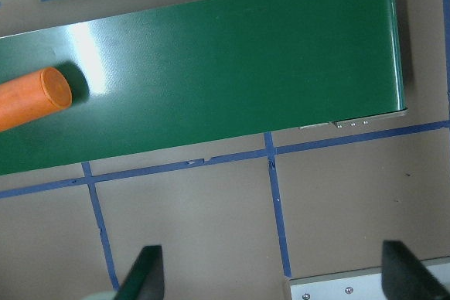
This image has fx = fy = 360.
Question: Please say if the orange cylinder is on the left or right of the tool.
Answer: left

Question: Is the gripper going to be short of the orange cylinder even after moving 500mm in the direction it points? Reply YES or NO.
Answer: NO

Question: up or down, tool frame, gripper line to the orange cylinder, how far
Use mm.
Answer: up: 63mm

